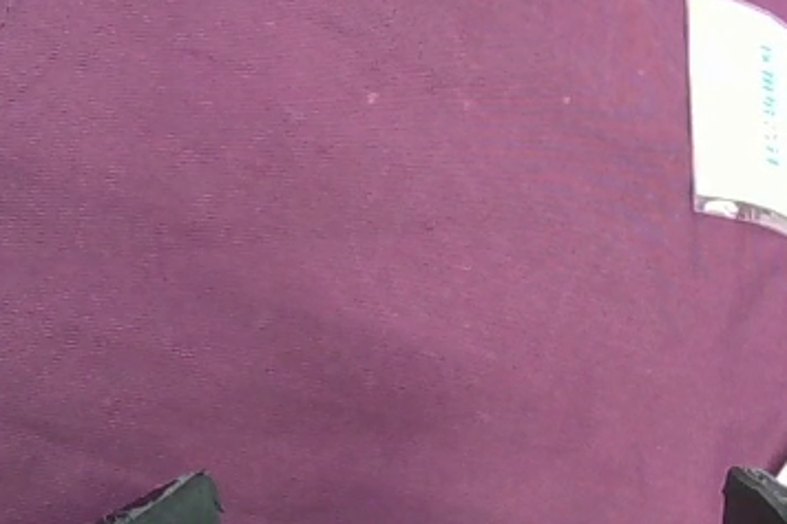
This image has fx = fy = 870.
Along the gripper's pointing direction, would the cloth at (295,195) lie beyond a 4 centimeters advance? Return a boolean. True
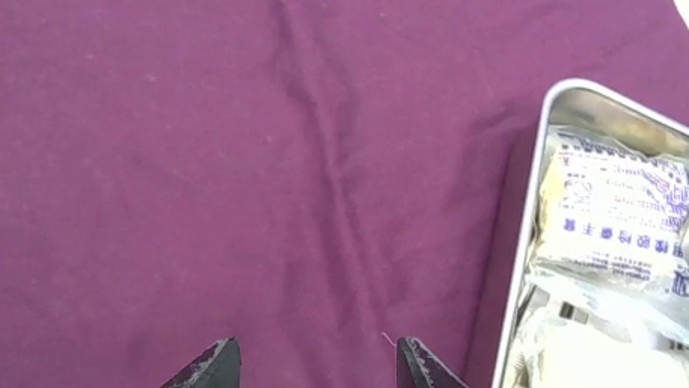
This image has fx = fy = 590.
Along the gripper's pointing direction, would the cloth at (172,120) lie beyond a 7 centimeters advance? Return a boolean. True
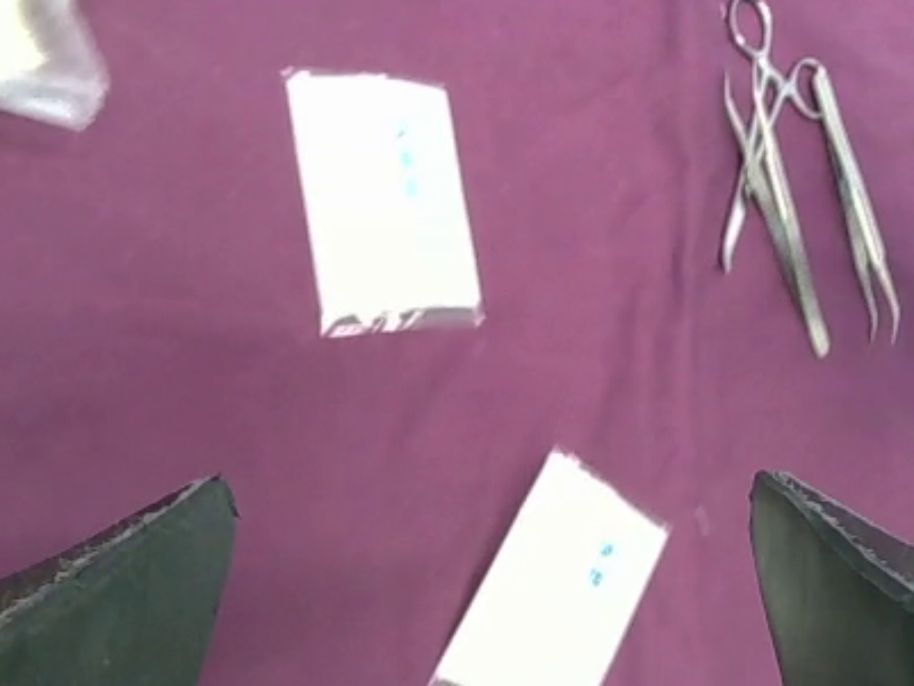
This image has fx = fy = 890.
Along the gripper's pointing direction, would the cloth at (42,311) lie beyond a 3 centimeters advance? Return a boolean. True
